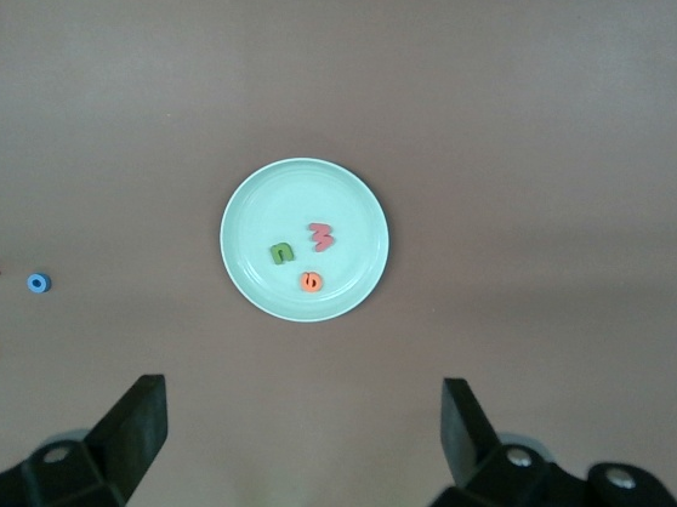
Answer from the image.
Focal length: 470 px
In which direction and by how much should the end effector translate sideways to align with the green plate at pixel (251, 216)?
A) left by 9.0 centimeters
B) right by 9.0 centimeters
A
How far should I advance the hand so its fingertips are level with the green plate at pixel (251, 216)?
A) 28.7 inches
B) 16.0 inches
B
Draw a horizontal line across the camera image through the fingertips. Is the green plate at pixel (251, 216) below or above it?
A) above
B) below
A
